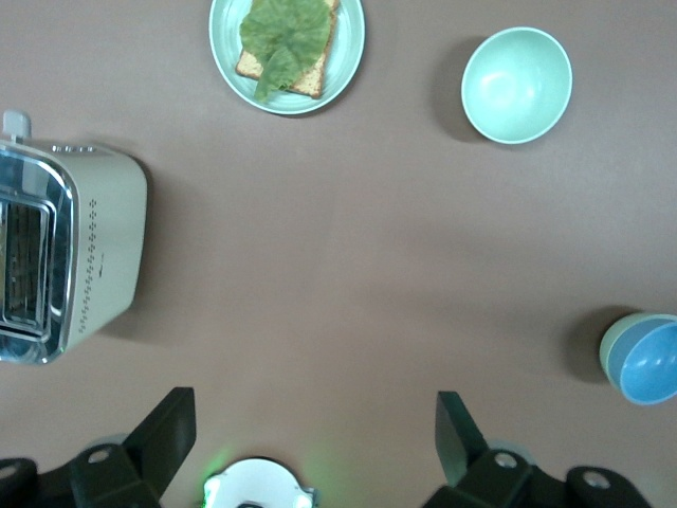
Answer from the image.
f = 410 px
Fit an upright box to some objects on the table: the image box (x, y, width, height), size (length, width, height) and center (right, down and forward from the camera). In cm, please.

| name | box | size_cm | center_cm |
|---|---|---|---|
| mint green bowl | [461, 26, 112, 118] | [13.5, 12.7, 5.0] | [22.6, -21.5, 53.2] |

